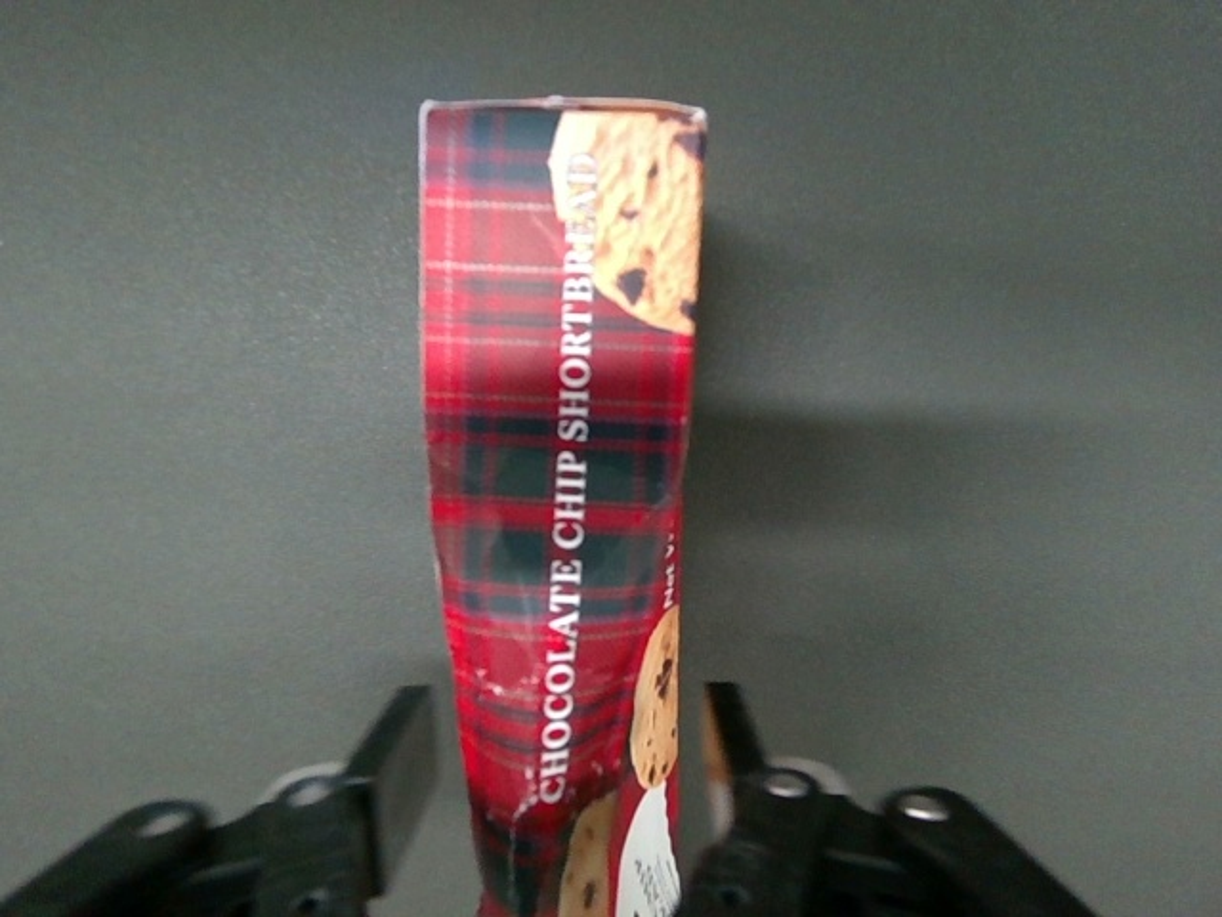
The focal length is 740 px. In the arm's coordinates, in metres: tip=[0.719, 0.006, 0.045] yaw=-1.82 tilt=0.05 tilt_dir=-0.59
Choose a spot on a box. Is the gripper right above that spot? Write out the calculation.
Box: pixel (564, 383)
Spot straight below the gripper: (561, 705)
Offset right in the image ≈ 0.005 m
Offset up in the image ≈ 0.070 m
Image right, in the arm's axes = (cos(yaw), sin(yaw)) = (cos(-1.82), sin(-1.82)) = (-0.247, -0.969)
Image up, in the arm's axes = (-sin(yaw), cos(yaw)) = (0.969, -0.247)
Move = offset right × image right + offset up × image up = 0.005 × (-0.247, -0.969) + 0.070 × (0.969, -0.247) = (0.067, -0.022) m
Goal = tip + move = (0.719, 0.006) + (0.067, -0.022) = (0.786, -0.016) m
Distance to move = √(0.067² + (-0.022)²) = 0.071 m
Lined up (within 0.02 m)? 0.071 ≥ 0.02, so no
